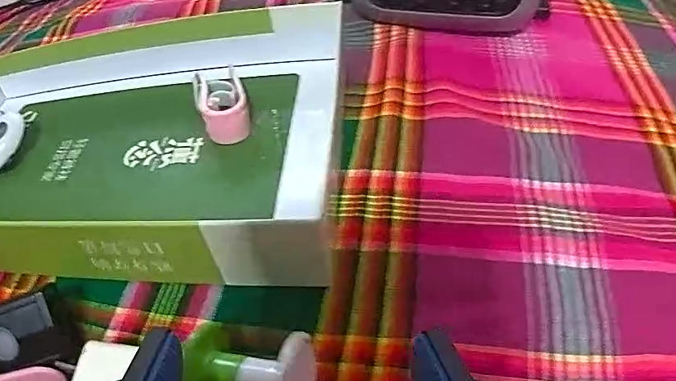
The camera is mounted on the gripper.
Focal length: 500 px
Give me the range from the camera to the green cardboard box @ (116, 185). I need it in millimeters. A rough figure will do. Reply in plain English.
222 millimetres, roughly.
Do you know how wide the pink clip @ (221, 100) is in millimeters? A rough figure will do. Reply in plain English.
Approximately 23 millimetres.
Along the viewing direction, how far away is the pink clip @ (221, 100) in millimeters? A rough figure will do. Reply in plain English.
230 millimetres or so.
